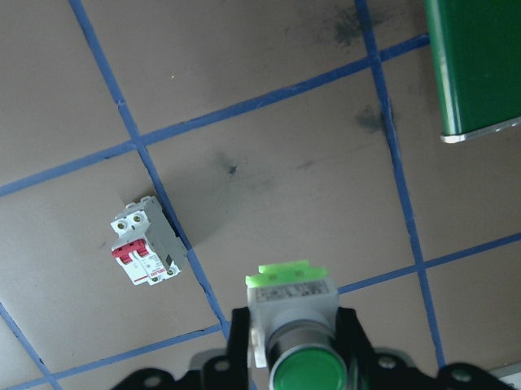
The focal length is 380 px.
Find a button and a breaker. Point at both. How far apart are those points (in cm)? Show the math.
Button: at (291, 326), depth: about 14.0 cm
Breaker: at (144, 252), depth: about 36.3 cm
Offset across the image: about 12.6 cm
Depth offset = 36.3 - 14.0 = 22.3 cm
Straight-line distance = sqrt(offset across the image^2 + depth offset^2) = sqrt(12.6^2 + 22.3^2) = 25.6 cm
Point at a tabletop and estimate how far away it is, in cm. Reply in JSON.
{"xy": [285, 163], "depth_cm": 39.2}
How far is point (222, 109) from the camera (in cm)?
37.3
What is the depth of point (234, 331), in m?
0.14
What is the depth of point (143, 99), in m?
0.37
